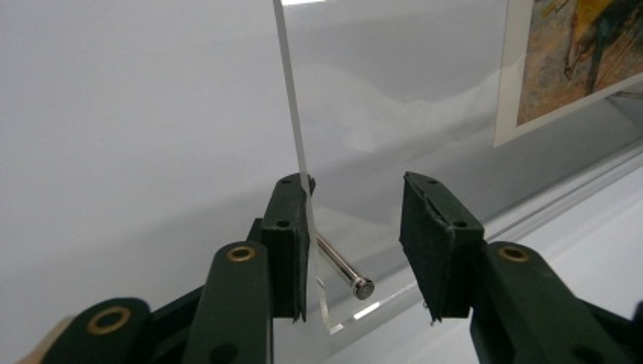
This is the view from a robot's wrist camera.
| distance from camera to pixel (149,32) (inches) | 9.4 |
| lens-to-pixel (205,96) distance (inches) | 8.1 |
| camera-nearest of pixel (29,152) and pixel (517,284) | pixel (517,284) |
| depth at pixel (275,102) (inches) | 8.4 |
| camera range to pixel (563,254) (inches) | 6.8 |
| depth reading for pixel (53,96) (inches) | 7.4 |
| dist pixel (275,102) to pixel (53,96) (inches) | 5.0 |
